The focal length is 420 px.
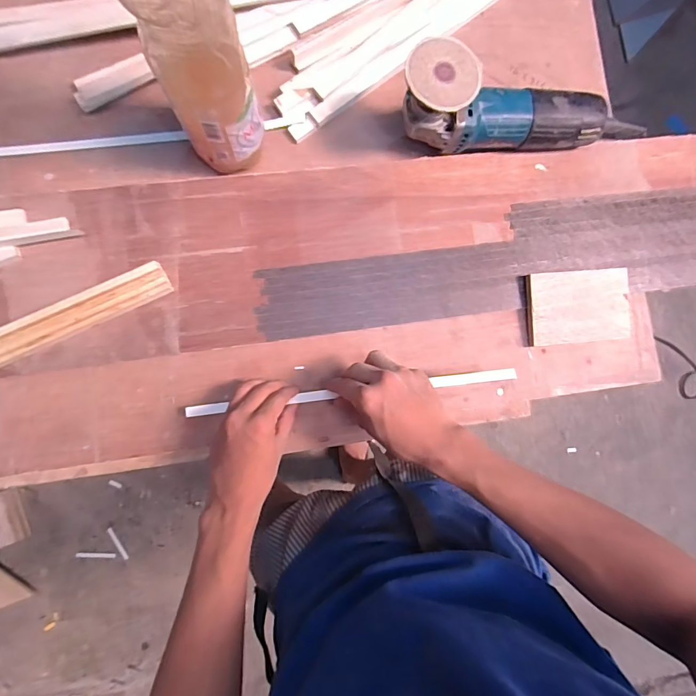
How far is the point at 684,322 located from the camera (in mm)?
1496

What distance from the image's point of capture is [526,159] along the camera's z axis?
21.32 inches

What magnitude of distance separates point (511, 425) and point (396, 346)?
104.3cm

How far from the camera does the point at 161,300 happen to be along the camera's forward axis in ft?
1.630

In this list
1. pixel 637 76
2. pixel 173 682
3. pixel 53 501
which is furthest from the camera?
pixel 637 76

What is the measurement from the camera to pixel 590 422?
144.2 centimetres

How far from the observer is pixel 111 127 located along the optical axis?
52.6 cm

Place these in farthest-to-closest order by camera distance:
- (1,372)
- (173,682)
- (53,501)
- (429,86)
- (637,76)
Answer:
(637,76), (53,501), (1,372), (429,86), (173,682)

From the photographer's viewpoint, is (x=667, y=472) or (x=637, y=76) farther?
(x=637, y=76)

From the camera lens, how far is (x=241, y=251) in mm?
499

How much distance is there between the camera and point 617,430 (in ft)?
4.751

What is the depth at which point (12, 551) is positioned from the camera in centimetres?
125.5

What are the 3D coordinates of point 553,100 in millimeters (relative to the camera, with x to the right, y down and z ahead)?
(240, -290, 488)

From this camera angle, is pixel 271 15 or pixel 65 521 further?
pixel 65 521

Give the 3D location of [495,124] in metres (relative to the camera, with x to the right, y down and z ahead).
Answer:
(0.170, -0.258, 0.483)

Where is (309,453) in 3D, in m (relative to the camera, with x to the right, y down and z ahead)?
(-0.124, 0.343, 1.360)

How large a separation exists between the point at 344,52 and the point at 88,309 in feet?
1.428

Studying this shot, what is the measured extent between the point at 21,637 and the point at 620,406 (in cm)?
203.2

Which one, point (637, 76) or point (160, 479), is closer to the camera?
point (160, 479)

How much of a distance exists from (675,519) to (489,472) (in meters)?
1.527

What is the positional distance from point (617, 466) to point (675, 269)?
3.731 feet

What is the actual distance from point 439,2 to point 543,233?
1.052 ft

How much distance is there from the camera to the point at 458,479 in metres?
0.377
